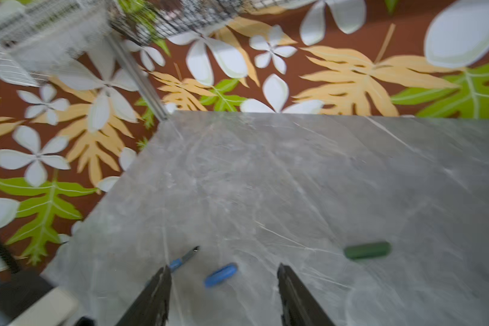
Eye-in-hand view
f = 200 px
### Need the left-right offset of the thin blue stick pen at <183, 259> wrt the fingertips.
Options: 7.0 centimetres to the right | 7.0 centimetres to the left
7.0 centimetres to the left

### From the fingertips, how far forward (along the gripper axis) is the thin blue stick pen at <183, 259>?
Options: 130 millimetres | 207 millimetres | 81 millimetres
207 millimetres

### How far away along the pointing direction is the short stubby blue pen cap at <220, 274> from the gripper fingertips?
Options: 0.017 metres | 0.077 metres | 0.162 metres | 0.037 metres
0.162 metres

